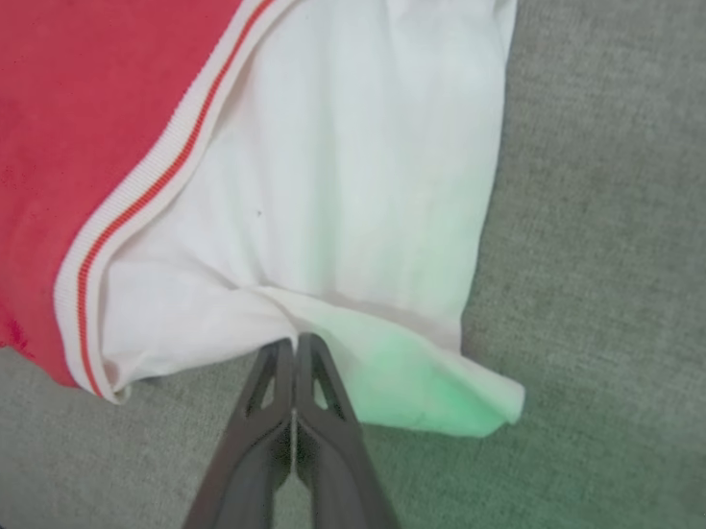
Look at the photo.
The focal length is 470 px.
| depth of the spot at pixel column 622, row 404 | 4.5 inches |
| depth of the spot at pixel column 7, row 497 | 6.1 inches |
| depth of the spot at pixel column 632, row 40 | 5.0 inches |
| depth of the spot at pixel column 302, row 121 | 4.7 inches |
